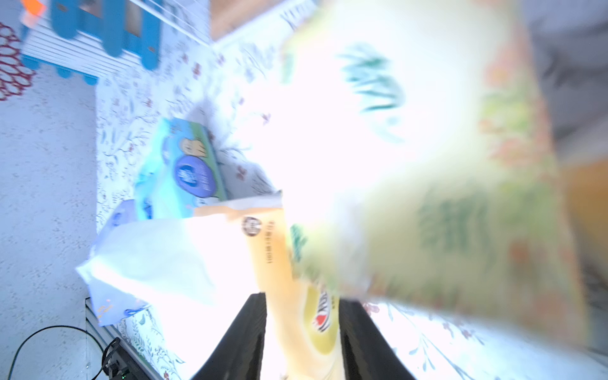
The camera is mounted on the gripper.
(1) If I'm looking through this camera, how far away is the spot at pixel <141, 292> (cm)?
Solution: 13.2 cm
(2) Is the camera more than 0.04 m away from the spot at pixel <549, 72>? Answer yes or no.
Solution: yes
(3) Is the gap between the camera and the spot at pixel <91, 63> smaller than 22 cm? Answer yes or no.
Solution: no
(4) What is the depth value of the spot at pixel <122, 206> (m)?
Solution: 0.240 m
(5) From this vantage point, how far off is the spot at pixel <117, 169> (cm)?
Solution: 39.8 cm
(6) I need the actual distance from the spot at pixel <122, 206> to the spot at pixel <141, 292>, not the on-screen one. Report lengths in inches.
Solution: 6.1 in
